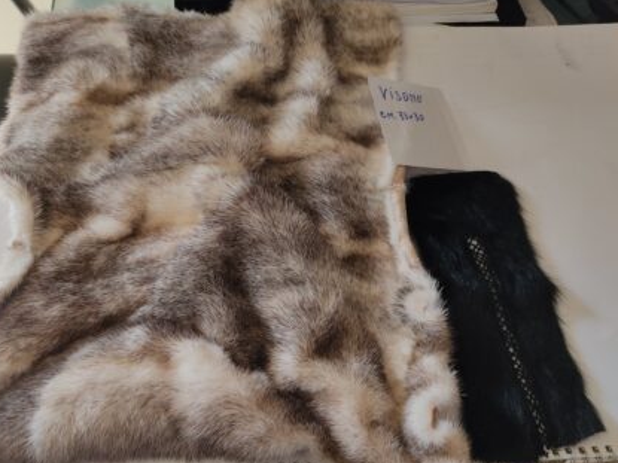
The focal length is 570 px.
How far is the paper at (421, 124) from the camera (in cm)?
40.3
